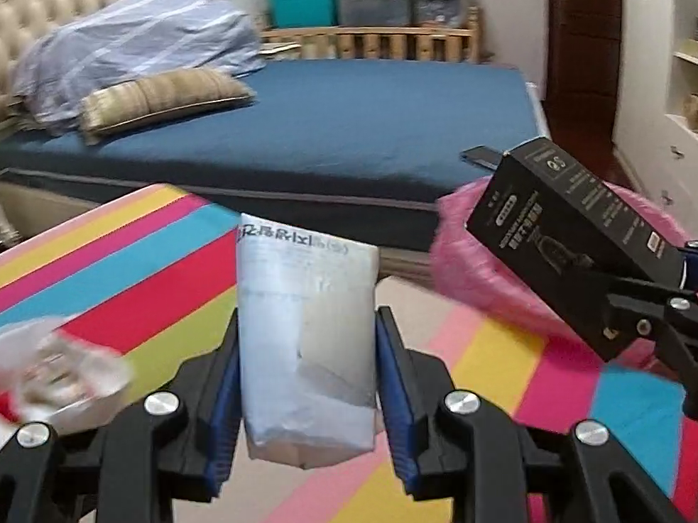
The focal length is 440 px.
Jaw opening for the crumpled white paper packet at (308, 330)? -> 3.3cm
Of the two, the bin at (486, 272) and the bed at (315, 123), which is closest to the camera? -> the bin
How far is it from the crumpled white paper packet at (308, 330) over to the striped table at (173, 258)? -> 29.4cm
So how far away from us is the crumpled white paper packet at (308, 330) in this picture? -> 9.9cm
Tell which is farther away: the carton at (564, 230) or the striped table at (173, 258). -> the striped table
